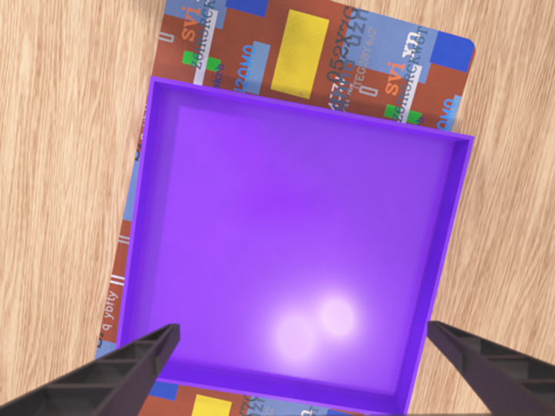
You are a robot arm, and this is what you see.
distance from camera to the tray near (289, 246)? ~31.6 centimeters
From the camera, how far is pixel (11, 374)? ~33.1 centimeters
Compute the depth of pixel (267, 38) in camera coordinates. ~29.6 centimeters
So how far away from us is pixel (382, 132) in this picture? ~30.4 centimeters
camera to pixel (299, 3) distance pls ~29.3 centimeters
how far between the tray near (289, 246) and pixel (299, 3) ~21.8 centimeters
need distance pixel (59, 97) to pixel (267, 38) ~19.5 centimeters
